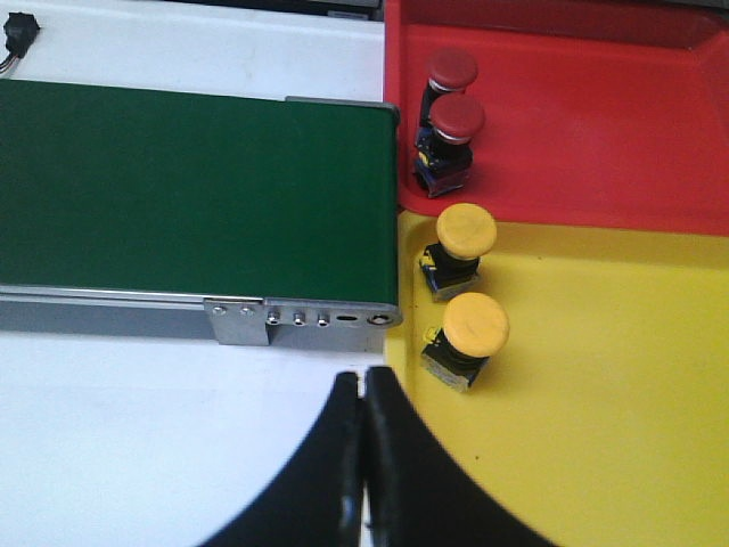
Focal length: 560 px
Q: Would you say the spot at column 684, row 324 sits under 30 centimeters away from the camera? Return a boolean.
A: false
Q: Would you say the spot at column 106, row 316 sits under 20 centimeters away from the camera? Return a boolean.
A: false
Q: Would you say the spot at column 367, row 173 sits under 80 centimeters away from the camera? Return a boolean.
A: true
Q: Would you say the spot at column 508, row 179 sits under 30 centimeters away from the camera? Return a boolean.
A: false
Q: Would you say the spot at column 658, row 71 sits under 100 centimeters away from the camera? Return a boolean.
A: true
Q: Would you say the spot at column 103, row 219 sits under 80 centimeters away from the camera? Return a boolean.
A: true
